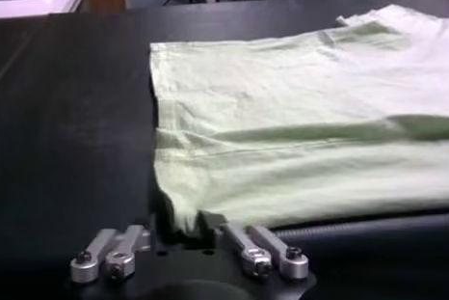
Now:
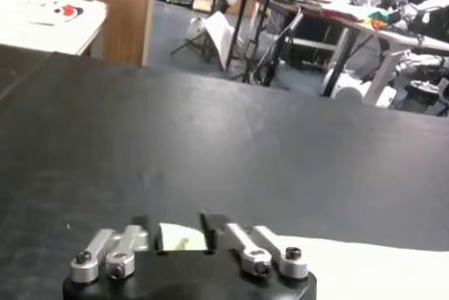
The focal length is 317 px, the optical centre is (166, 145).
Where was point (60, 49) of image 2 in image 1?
[54, 11]
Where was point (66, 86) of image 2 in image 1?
[66, 33]
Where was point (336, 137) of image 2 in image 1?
[285, 23]
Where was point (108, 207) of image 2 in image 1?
[112, 90]
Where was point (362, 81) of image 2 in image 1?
out of view
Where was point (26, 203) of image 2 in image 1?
[59, 96]
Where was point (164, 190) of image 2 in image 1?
[148, 76]
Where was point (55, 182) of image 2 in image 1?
[74, 84]
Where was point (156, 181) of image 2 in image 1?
[142, 72]
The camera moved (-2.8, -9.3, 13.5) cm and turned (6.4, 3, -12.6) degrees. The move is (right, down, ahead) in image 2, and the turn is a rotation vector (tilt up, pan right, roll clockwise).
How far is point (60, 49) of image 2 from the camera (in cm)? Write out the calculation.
Match in image 1: (54, 11)
Lens distortion: small
Without the rotation = (54, 11) rotated by (-6.4, -3, 12.6) degrees = (68, 27)
Shift in y = 27 - 49 = -22 px
Pixels from centre = 27 - 145 = -118 px
Depth = (focal length * move down - pixels from centre * move ahead) / shift = (317 * (-9.3) - (-118) * 13.5) / (-22) = (-2948.1 - (-1593)) / (-22) = -1355.1 / (-22) = 61.6 cm
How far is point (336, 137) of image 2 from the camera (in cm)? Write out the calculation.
Match in image 1: (285, 23)
Lens distortion: small
Without the rotation = (285, 23) rotated by (-6.4, -3, 12.6) degrees = (282, 89)
Shift in x = 282 - 336 = -54 px
Pixels from centre = 282 - 166 = 116 px
Depth = (focal length * move right - pixels from centre * move ahead) / shift = (317 * (-2.8) - 116 * 13.5) / (-54) = (-887.6 - 1566) / (-54) = -2453.6 / (-54) = 45.4 cm
